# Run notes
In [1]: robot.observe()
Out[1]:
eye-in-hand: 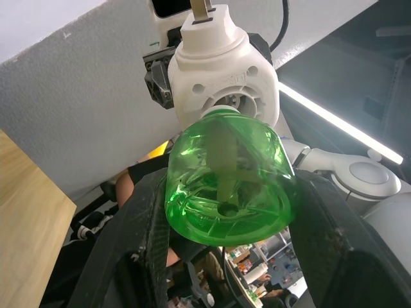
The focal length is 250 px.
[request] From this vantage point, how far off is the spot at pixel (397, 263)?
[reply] 58 millimeters.
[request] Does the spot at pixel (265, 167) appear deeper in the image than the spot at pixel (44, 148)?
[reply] Nope.
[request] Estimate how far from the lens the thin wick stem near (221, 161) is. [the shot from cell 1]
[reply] 77 millimeters.
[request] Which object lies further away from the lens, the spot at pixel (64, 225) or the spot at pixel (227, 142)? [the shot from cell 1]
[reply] The spot at pixel (64, 225).
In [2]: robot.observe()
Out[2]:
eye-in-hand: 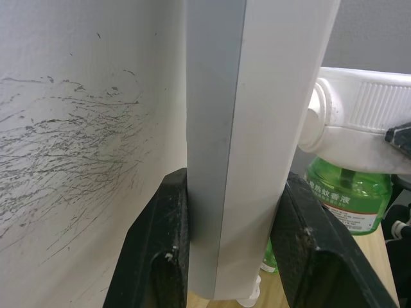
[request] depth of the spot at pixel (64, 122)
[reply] 84 millimeters.
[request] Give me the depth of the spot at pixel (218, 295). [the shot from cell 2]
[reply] 99 millimeters.
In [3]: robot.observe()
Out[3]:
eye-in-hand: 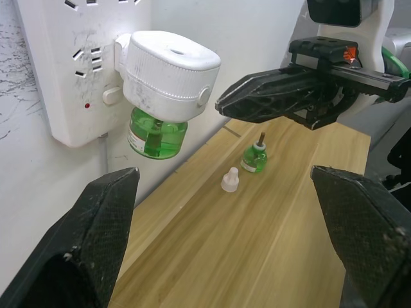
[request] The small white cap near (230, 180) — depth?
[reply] 406 millimeters.
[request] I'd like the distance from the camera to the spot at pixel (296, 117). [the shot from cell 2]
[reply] 62 millimeters.
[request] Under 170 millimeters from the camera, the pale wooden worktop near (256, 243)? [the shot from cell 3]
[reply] Nope.
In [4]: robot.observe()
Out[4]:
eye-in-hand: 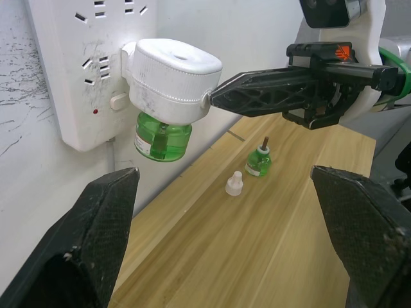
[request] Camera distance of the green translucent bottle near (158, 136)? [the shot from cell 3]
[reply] 178 millimeters.
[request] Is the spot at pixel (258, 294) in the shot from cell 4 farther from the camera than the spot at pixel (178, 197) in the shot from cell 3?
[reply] Nope.
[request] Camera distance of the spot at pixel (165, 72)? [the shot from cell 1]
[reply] 142 millimeters.
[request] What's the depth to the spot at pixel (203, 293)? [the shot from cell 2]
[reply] 98 millimeters.
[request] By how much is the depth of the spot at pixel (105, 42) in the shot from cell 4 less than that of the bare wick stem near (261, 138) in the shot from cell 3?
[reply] 262 millimeters.
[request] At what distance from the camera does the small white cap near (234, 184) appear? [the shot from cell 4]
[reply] 408 millimeters.
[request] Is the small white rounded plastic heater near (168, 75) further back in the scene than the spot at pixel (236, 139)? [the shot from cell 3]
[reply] Nope.
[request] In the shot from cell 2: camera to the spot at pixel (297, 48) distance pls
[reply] 56 millimeters.
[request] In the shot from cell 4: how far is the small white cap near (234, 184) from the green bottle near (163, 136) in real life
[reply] 248 millimeters.
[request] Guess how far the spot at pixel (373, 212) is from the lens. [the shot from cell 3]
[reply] 67 millimeters.
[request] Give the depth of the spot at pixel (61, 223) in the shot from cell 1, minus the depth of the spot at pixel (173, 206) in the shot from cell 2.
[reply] 371 millimeters.
